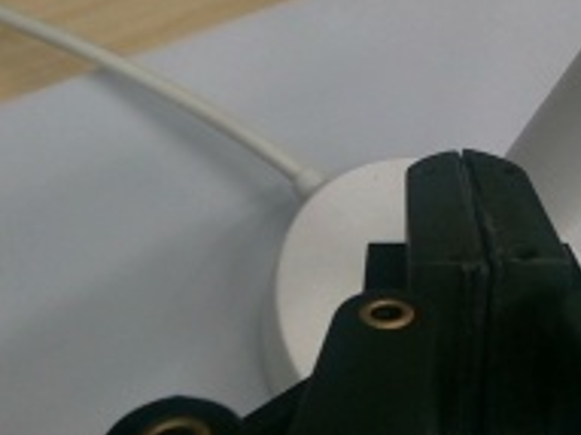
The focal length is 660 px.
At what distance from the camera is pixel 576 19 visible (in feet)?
1.043

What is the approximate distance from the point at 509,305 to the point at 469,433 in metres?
0.016

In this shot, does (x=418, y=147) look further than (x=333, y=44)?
No

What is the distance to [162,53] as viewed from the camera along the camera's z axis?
259mm

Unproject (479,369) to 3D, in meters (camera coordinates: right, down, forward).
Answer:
(0.022, 0.018, 0.077)

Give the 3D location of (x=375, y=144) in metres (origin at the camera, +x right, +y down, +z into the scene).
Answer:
(0.033, -0.028, 0.253)

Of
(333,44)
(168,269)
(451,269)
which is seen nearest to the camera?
(451,269)

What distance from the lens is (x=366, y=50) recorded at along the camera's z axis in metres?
0.279

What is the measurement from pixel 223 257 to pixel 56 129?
0.235 ft

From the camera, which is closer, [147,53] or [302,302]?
[302,302]

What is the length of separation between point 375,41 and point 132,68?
0.105 m

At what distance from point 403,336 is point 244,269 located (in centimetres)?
15.2

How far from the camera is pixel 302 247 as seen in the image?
7.48 inches

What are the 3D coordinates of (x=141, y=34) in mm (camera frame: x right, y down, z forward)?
(-63, -78, 291)

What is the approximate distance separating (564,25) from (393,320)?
0.297 m

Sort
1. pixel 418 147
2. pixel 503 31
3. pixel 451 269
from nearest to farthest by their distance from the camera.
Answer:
pixel 451 269 < pixel 418 147 < pixel 503 31

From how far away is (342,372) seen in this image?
2.47 inches

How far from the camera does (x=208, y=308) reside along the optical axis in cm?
20.8

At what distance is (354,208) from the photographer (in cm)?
19.9

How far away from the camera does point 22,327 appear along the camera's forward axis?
198mm

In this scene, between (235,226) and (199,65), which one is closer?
(235,226)

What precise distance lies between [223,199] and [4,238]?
6.5cm

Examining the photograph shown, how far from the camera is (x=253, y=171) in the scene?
237 millimetres
